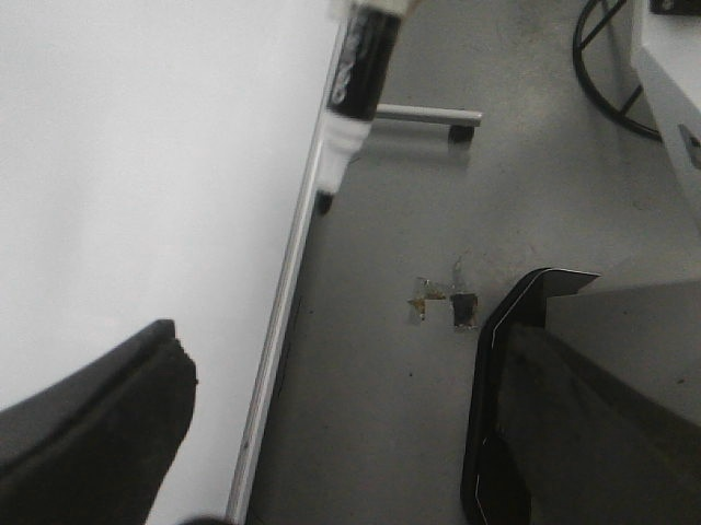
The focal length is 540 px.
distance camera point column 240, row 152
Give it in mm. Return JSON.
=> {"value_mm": 399}
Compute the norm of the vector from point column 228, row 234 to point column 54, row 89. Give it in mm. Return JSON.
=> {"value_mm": 140}
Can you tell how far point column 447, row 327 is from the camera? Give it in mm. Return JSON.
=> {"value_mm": 1046}
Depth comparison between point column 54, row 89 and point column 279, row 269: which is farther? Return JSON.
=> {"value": "point column 279, row 269"}
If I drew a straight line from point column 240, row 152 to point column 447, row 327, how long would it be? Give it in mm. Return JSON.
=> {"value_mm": 740}
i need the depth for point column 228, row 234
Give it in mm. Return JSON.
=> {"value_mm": 387}
